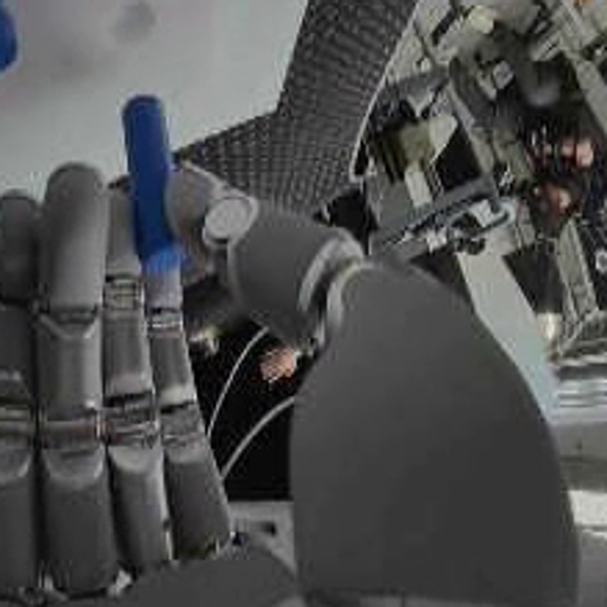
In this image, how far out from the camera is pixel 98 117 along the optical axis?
14.4 cm

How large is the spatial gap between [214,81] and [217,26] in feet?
0.117

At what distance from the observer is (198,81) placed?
166mm

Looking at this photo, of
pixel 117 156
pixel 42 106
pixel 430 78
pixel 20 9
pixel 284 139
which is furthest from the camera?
pixel 430 78

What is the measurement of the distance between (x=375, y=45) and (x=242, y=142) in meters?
0.107

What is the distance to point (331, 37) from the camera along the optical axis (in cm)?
20.0

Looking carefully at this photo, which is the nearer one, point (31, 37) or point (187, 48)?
point (31, 37)

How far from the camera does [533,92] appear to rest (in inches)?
78.13

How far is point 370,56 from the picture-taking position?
23.9 cm

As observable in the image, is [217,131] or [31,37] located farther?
[217,131]

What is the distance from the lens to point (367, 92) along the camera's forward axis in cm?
29.0

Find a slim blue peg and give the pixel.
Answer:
(151, 178)

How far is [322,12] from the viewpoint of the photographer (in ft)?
0.576

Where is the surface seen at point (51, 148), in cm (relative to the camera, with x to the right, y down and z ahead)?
(-11.2, -6.0, 14.0)

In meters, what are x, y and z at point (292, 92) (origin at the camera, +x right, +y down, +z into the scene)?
(-0.005, -0.110, 0.232)

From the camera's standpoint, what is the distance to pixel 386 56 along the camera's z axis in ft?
0.822

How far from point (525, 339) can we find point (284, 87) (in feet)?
12.766

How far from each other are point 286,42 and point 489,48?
289.9 centimetres
